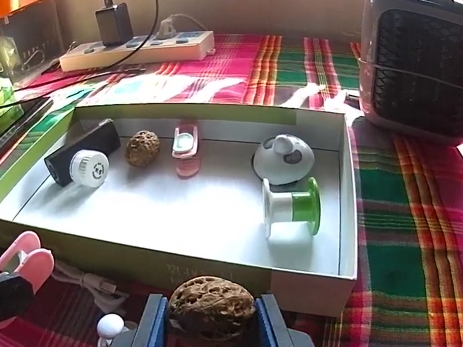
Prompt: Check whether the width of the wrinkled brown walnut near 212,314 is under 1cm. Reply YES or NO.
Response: NO

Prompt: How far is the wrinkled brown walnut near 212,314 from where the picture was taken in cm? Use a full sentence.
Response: The wrinkled brown walnut near 212,314 sits 10.4cm from the camera.

